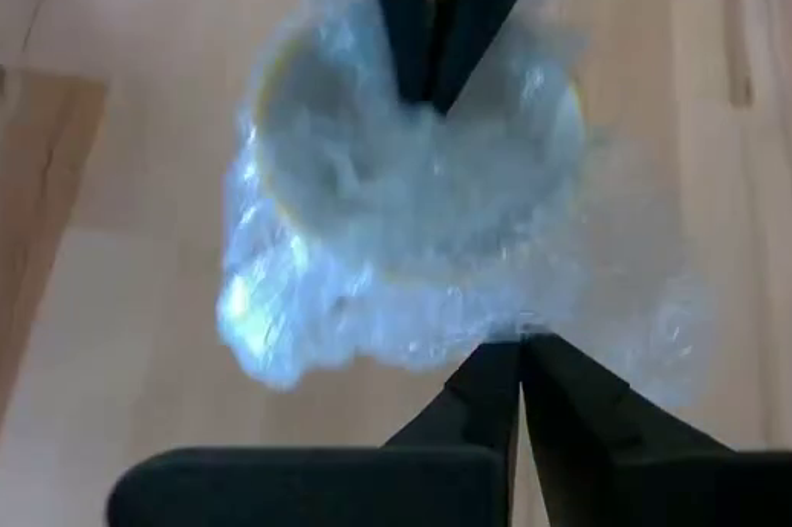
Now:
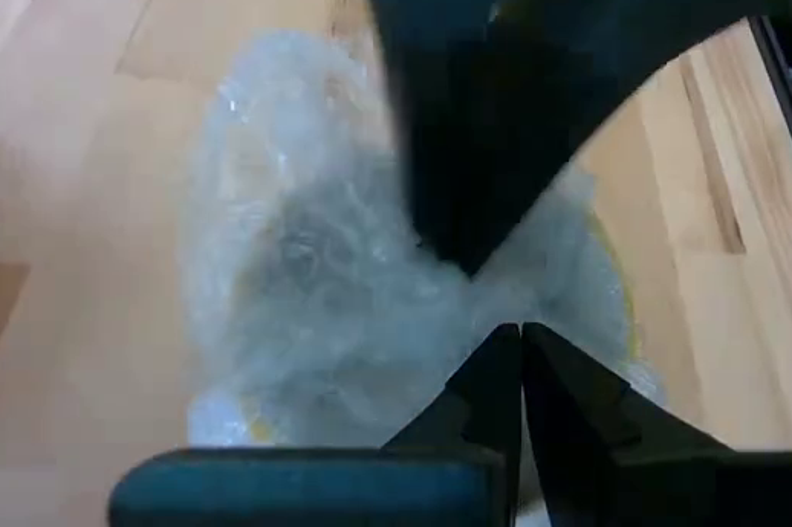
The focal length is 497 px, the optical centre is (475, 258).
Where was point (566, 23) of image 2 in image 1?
moved
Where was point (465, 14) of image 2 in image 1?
moved
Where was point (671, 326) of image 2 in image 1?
[664, 167]
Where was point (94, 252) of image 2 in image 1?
[158, 77]
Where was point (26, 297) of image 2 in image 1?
[110, 111]
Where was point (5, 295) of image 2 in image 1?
[94, 108]
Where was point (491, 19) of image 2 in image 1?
moved
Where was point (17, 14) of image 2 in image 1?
out of view
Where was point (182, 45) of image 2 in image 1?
out of view
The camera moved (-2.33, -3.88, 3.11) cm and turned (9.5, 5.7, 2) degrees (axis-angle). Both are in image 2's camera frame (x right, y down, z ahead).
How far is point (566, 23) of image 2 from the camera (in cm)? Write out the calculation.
Match in image 1: it moved, so can't triangulate
Depth by eye ~ 7.5 cm
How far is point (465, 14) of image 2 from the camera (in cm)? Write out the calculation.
Match in image 1: it moved, so can't triangulate
Depth by eye ~ 7.3 cm
